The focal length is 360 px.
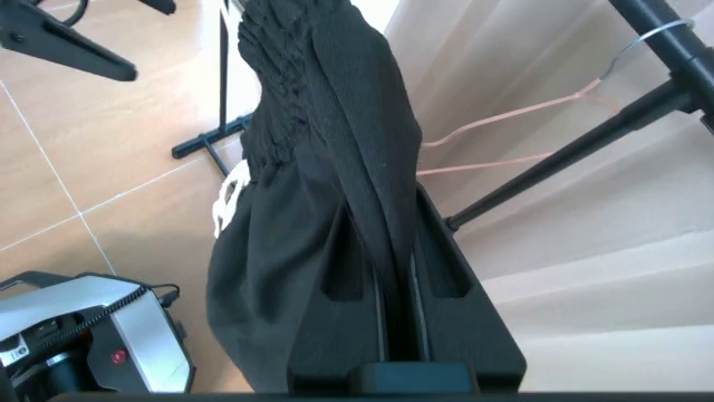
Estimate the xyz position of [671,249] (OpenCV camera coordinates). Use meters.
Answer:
(0.506, 0.075, 0.561)

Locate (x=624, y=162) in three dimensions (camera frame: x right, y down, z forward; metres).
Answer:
(0.443, -0.066, 0.578)

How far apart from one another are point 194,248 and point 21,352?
0.516 meters

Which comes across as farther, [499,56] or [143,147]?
[143,147]

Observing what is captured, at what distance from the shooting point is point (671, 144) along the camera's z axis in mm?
508

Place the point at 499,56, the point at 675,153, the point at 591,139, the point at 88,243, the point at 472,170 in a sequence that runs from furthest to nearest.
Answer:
the point at 88,243 > the point at 472,170 > the point at 499,56 > the point at 675,153 > the point at 591,139

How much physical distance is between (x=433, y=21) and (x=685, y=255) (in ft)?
2.009

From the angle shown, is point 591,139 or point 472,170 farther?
point 472,170

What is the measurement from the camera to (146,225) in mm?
1236

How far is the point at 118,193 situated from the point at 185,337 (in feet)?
1.835

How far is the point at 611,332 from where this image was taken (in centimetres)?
72.0

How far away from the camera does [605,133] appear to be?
315 mm

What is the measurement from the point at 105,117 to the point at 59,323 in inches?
30.55

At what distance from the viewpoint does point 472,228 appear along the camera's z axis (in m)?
1.016

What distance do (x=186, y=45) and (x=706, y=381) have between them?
1909mm

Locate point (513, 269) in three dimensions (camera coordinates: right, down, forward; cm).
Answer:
(38.4, 16.1, 85.6)

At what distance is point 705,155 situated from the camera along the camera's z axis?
1.558 ft

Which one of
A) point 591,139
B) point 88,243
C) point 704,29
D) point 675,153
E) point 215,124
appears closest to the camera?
point 591,139

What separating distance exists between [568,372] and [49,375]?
1294mm

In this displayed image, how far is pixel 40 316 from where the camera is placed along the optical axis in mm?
843

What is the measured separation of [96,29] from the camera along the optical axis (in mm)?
1420

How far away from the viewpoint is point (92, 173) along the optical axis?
4.018 ft

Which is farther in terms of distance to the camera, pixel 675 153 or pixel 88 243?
pixel 88 243
